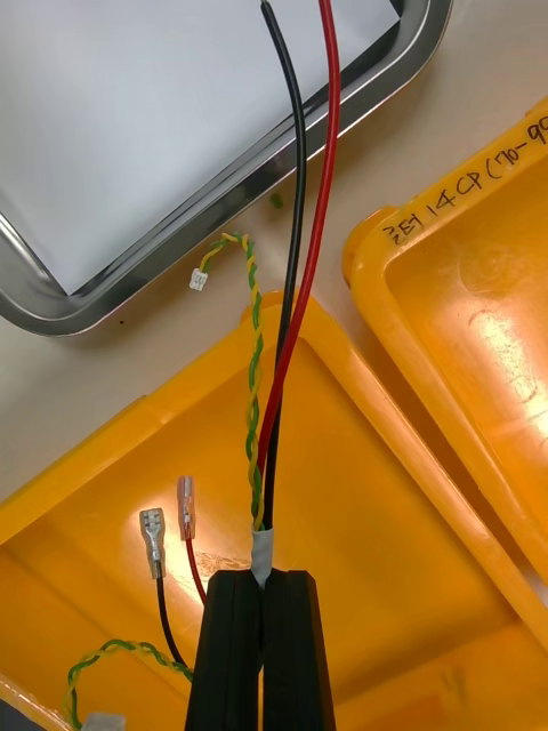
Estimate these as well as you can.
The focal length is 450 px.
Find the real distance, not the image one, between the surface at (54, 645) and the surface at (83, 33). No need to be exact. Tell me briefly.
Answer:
Roughly 39 cm in a straight line.
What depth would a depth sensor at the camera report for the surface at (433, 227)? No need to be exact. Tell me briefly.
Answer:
Its depth is about 18 cm.
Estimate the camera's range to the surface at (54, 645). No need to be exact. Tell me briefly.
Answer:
Approximately 33 cm.
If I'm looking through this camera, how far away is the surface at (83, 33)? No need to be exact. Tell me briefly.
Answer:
The depth is 21 cm.
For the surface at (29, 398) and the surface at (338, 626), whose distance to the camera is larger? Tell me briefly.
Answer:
The surface at (338, 626), by depth.
